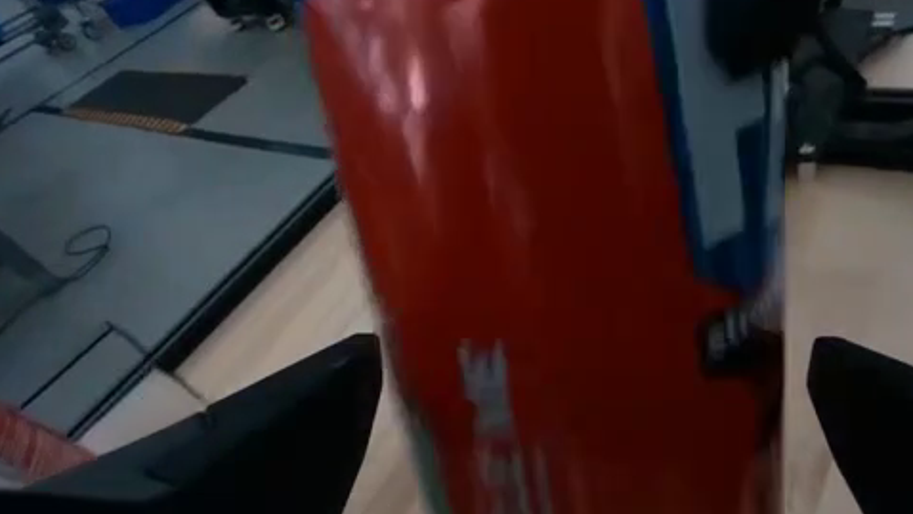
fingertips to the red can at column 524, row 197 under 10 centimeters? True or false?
True

